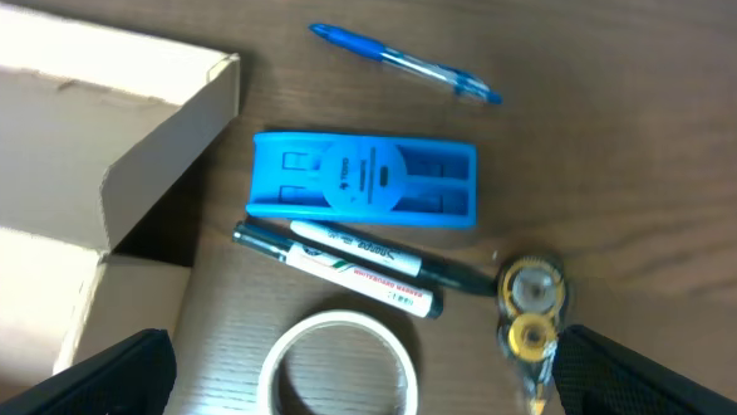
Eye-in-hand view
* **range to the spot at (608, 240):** 0.274 metres
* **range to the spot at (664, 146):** 0.287 metres
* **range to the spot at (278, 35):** 0.291 metres
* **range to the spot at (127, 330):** 0.193 metres
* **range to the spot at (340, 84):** 0.286 metres
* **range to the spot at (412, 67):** 0.286 metres
